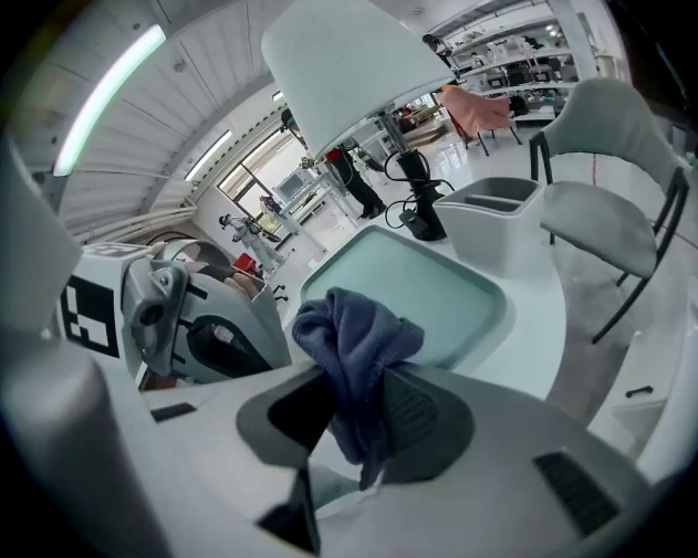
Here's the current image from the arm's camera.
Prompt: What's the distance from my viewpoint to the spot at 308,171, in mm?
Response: 1851 millimeters.

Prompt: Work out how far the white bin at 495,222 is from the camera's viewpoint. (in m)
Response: 0.106 meters.

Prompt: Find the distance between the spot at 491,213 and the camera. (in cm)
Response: 10.3 centimeters.

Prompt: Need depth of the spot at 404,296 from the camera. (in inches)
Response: 8.5 inches.

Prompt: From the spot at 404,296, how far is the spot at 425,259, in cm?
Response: 6.8 centimeters.

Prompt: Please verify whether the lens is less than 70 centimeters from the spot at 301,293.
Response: Yes.

